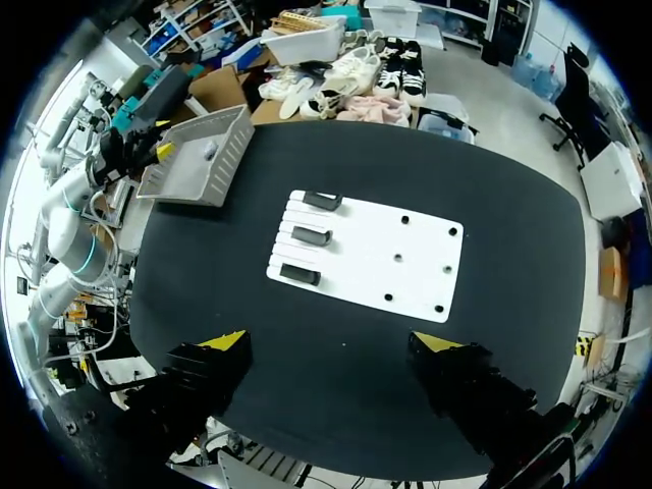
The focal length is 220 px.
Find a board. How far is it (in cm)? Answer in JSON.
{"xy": [367, 255], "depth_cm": 32.3}
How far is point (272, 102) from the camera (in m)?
0.774
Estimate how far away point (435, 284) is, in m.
0.293
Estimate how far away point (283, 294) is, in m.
0.347
